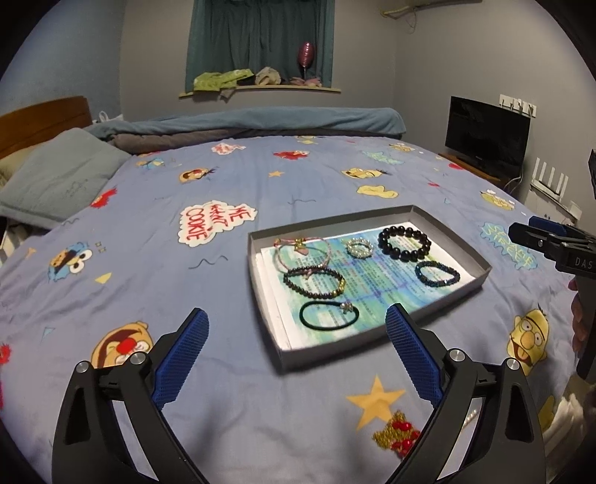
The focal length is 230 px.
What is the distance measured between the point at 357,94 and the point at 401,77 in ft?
1.89

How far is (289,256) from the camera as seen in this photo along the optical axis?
1.046ft

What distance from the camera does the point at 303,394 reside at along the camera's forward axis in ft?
0.54

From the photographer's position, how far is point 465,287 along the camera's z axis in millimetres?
213

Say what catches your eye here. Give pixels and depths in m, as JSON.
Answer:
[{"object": "blue cartoon bedspread", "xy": [149, 268], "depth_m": 0.287}]

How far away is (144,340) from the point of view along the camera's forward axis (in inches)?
7.76

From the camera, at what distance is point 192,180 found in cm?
58.0

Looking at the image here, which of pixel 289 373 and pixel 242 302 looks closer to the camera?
pixel 289 373

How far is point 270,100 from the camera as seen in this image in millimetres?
1930

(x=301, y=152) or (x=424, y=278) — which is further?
(x=301, y=152)

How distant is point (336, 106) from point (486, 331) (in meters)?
2.50

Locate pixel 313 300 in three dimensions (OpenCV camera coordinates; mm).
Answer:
(17, 61, 253)

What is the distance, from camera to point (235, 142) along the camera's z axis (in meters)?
0.95

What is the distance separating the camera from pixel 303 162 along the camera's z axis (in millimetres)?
702

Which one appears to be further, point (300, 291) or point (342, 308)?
point (300, 291)

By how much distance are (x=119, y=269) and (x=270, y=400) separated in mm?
297

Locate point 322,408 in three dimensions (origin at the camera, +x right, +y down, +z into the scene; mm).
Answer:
(20, 133, 153)

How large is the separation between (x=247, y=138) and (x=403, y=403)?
1.15 metres
